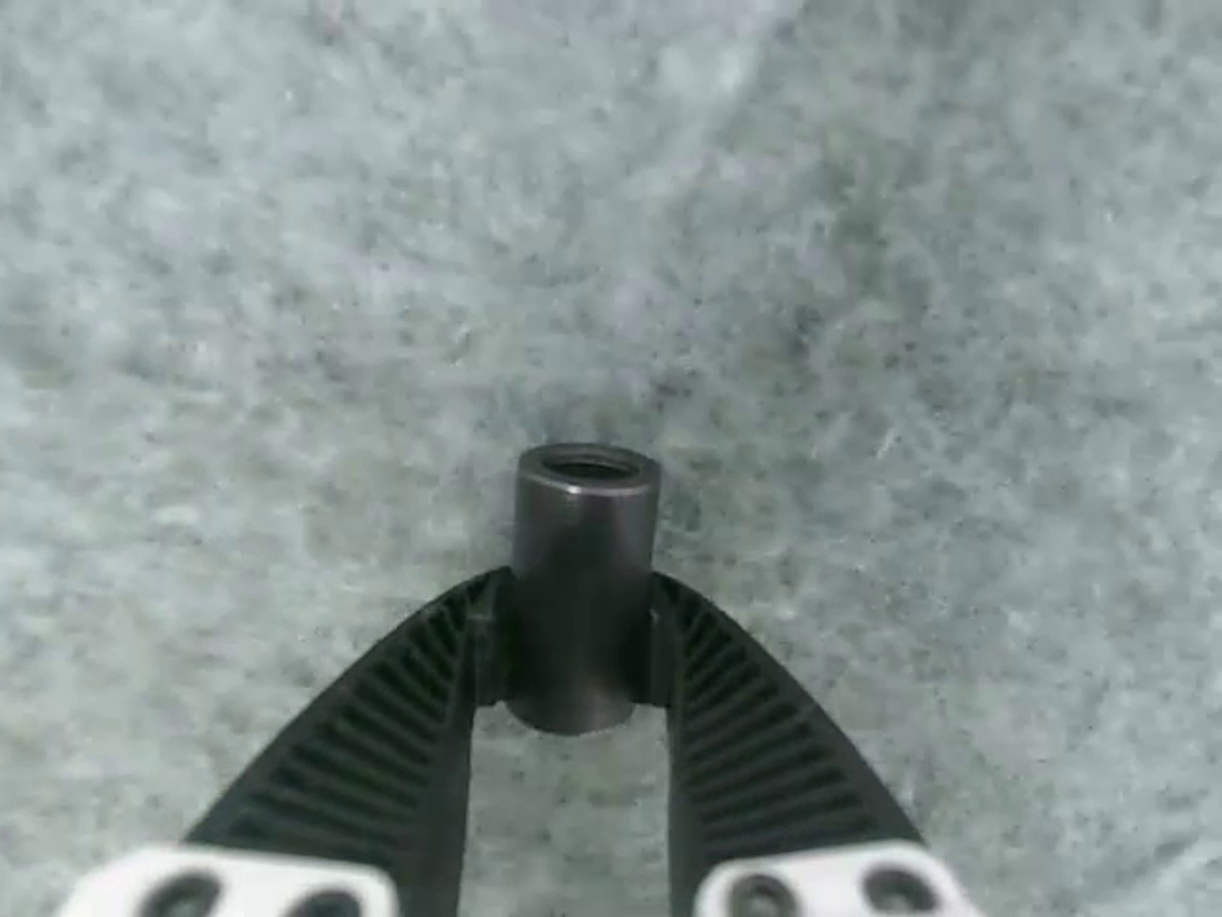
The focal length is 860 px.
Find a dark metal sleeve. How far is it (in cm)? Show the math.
Location: (585, 511)
Edge pixels: (572, 735), (589, 443)
Apparent span = √((589 − 572)² + (735 − 443)²) = 292 px
Actual span ≈ 4.0 cm
Depth = focal length × actual span / apparent span = 860 × 4.0 / 292 = 11.8 cm
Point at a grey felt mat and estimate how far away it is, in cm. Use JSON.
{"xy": [230, 287], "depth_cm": 11.7}
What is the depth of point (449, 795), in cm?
9.7
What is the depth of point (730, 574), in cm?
12.8
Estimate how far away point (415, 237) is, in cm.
11.7
